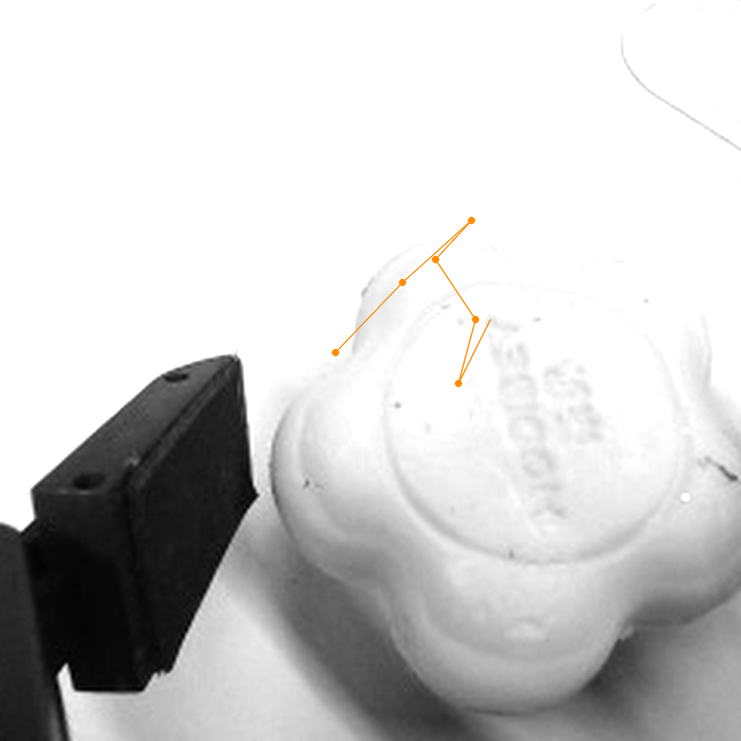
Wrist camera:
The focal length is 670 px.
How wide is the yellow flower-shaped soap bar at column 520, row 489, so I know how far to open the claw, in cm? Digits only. 6.1
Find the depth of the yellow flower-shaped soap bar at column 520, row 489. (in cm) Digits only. 8.0
